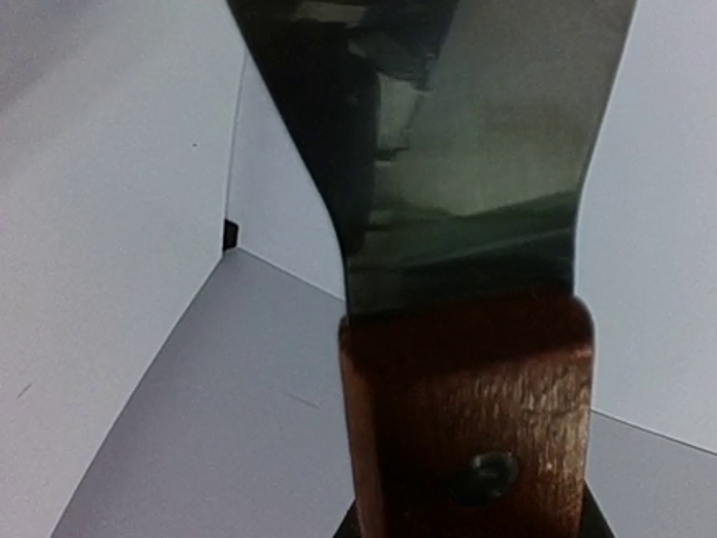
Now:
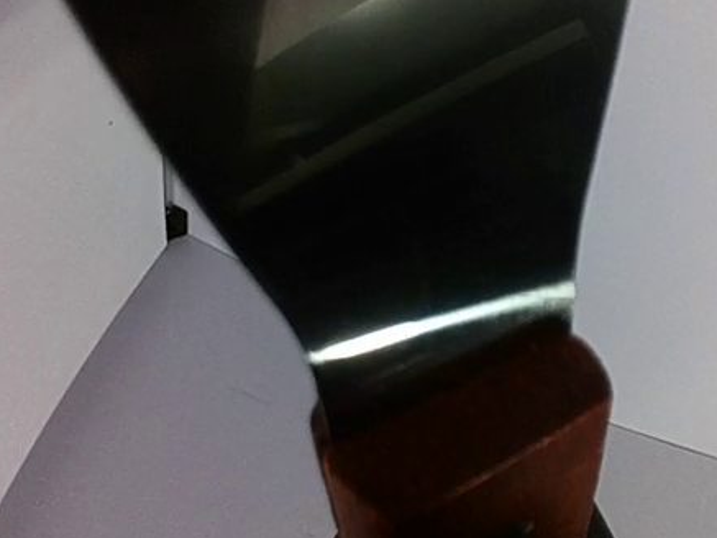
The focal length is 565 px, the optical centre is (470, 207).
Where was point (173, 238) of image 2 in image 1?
[226, 250]
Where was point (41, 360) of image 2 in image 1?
[117, 363]
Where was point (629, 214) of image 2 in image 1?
[656, 233]
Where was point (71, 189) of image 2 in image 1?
[158, 207]
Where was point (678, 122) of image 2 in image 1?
[702, 155]
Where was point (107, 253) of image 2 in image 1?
[177, 264]
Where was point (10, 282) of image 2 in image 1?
[102, 292]
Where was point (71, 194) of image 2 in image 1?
[157, 211]
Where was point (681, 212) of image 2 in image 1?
[702, 232]
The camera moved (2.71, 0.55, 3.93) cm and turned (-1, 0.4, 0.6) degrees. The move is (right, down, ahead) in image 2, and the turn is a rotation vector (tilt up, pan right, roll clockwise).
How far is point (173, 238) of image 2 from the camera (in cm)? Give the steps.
Same point in image 1: (226, 250)
Lens distortion: too large to triangulate
Depth by eye: about 41.7 cm
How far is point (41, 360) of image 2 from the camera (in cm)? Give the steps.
Same point in image 1: (117, 363)
Lens distortion: too large to triangulate
Depth by eye: about 24.4 cm
